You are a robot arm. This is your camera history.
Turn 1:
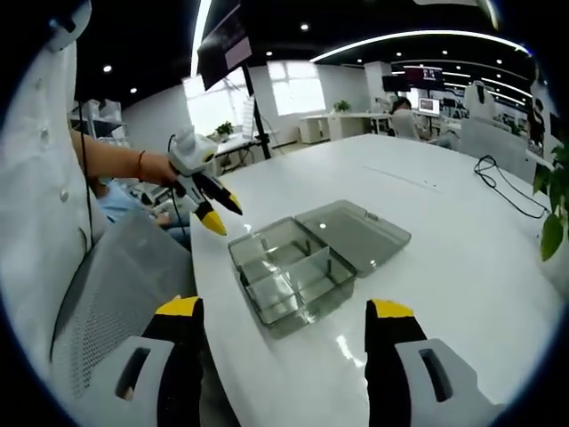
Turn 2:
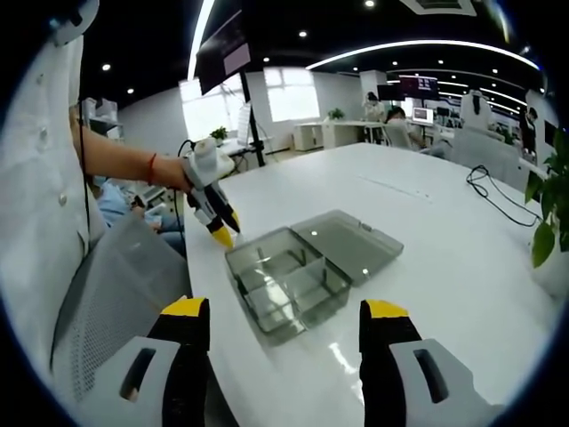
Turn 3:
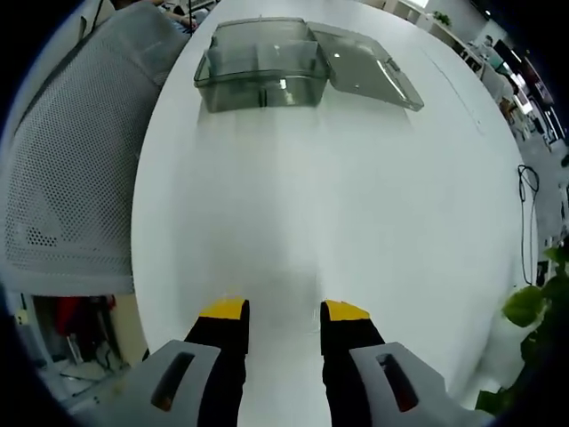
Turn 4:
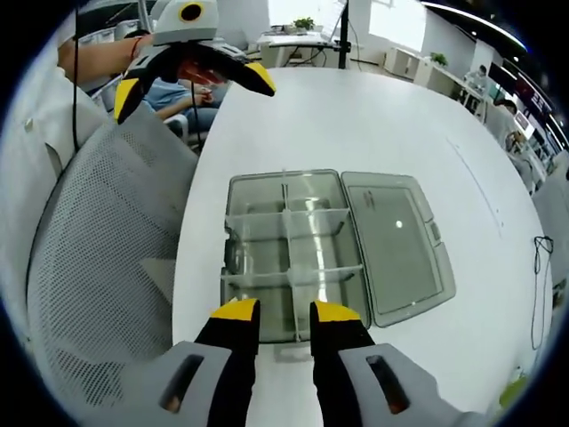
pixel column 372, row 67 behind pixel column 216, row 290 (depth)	281.3 cm.
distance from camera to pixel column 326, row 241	20.1 cm.
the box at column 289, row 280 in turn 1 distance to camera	22.2 cm.
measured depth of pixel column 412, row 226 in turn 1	29.1 cm.
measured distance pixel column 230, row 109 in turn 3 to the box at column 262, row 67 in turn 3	8.4 cm.
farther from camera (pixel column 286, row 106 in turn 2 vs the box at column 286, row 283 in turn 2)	Pixel column 286, row 106 in turn 2.
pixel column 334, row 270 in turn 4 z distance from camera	13.8 cm.
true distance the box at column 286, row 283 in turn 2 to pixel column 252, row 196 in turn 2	41.6 cm.
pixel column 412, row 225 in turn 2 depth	33.0 cm.
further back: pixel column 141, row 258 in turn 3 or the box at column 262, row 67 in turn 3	The box at column 262, row 67 in turn 3.
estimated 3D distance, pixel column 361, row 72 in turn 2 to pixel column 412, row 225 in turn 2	624.9 cm.
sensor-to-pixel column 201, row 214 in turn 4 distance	22.7 cm.
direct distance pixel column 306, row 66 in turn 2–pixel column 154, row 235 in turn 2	632.8 cm.
